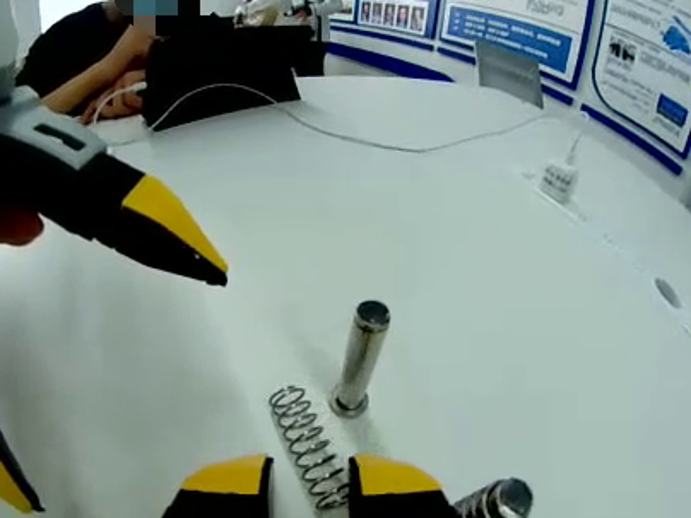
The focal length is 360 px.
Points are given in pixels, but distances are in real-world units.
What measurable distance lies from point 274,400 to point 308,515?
2.05 inches

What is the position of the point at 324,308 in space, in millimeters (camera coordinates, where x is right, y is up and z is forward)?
(-11, -26, 189)

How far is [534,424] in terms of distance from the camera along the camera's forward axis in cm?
14.5

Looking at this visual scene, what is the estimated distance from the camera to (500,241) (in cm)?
26.4

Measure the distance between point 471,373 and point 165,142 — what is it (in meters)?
0.372

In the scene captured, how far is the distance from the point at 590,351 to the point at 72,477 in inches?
11.19

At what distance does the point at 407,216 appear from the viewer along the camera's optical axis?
0.272 m

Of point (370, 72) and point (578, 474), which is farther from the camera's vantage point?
point (370, 72)

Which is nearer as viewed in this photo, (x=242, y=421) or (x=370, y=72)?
(x=242, y=421)

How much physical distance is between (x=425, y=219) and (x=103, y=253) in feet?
0.766

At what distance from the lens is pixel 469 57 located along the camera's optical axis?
223.2 cm

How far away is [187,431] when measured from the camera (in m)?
0.124

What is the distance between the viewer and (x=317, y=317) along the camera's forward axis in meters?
0.183

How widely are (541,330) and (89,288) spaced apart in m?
0.275

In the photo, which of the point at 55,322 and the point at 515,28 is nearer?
the point at 55,322

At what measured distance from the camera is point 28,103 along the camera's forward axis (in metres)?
0.098

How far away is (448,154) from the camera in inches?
15.54

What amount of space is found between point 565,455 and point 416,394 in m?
0.085

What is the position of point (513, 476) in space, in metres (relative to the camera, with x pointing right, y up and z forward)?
(0.076, -0.092, 0.124)

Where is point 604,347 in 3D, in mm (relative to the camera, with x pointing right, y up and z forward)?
(174, -54, 189)

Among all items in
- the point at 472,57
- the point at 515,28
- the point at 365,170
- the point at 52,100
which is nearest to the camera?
the point at 365,170

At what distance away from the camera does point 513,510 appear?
0.066 metres

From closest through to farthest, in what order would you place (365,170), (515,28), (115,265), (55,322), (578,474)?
(578,474)
(55,322)
(115,265)
(365,170)
(515,28)
